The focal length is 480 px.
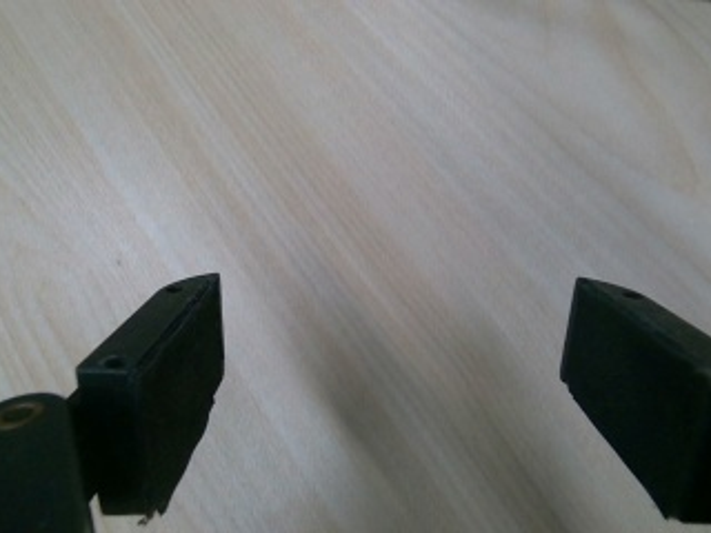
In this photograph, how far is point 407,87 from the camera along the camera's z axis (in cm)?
14.4

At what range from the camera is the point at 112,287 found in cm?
14.3

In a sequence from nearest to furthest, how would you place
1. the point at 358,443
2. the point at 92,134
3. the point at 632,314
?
the point at 632,314, the point at 358,443, the point at 92,134

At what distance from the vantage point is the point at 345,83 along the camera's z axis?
0.147 m

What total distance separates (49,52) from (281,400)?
138mm

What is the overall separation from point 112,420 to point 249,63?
0.399 ft

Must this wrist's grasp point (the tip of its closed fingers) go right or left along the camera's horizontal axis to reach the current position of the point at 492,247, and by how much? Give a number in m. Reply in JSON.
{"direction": "right", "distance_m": 0.031}

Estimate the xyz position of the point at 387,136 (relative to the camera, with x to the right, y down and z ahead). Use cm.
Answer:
(0.9, -3.8, 14.3)

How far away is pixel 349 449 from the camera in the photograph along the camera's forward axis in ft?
0.426

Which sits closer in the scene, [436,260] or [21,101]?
[436,260]

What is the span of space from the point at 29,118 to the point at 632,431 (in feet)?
0.607

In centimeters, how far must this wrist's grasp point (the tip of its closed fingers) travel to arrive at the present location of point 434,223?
3.5

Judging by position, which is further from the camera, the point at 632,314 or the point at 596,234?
the point at 596,234

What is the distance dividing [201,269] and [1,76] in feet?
0.325

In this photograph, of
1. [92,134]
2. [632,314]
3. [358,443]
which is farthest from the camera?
[92,134]

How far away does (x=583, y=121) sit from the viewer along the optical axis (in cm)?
13.8

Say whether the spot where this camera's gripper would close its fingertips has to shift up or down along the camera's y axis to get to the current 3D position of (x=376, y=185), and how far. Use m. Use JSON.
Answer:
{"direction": "up", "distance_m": 0.030}

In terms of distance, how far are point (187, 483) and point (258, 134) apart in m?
0.103

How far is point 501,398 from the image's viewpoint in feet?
0.421

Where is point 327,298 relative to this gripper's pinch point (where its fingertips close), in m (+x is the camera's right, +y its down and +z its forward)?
(-0.014, 0.003, 0.024)

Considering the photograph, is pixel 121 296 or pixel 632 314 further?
pixel 121 296

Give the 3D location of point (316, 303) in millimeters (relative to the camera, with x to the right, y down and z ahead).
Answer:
(-11, 10, 137)

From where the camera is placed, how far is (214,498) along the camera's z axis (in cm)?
13.1

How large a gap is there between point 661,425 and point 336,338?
0.267 feet

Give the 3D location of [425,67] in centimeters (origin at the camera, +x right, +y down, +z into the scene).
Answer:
(2.1, -6.0, 14.5)

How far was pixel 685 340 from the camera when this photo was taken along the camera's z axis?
69 mm

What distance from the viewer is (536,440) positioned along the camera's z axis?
0.413 ft
